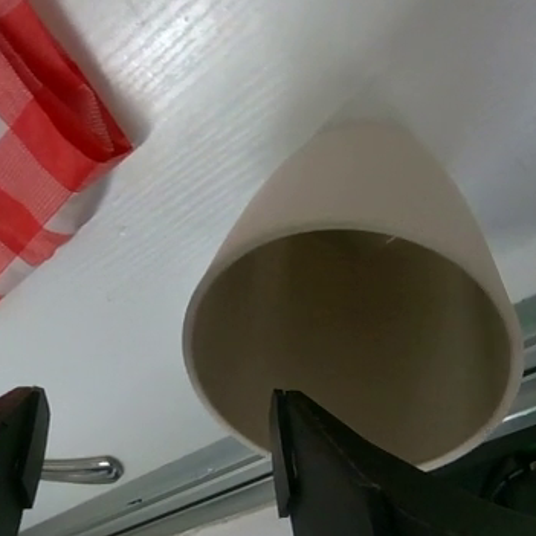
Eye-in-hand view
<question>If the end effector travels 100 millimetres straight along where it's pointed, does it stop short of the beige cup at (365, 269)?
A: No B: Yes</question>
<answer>A</answer>
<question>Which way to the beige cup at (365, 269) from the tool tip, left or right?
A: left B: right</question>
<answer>B</answer>
